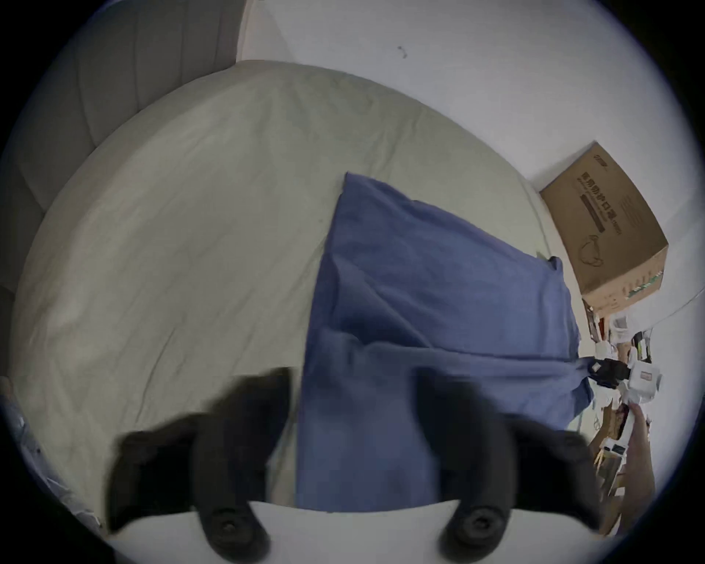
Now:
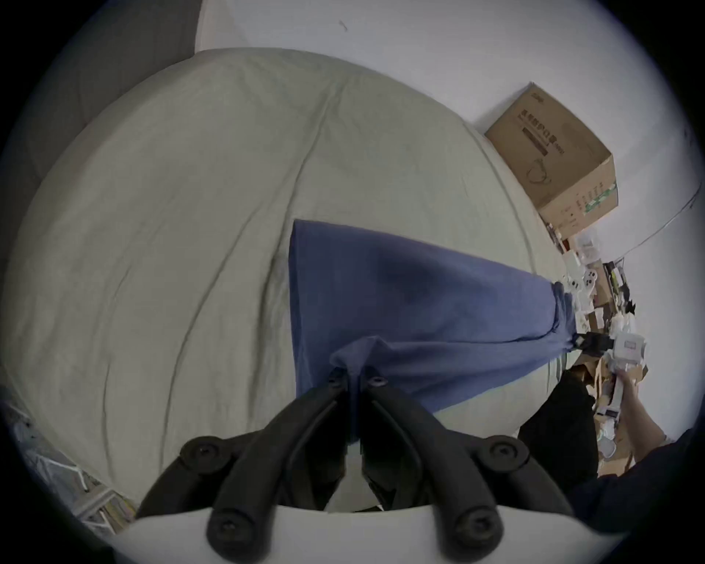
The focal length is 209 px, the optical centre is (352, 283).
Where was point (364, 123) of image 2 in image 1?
[416, 224]
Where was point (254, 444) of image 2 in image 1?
on the gripper
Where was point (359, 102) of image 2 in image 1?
[414, 172]
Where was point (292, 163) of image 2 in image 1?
[293, 346]
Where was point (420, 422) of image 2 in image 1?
on the gripper
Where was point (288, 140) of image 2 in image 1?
[294, 286]
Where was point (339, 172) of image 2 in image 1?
[361, 361]
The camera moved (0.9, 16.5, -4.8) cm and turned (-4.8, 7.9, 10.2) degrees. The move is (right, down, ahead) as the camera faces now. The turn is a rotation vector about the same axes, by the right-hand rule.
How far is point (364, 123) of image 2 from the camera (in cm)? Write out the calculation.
Same point in image 1: (416, 224)
Lens distortion: too large to triangulate
Depth ≈ 27.8 cm
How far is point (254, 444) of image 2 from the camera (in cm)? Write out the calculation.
Same point in image 1: it moves with the camera, so can't triangulate
Depth ≈ 4.7 cm
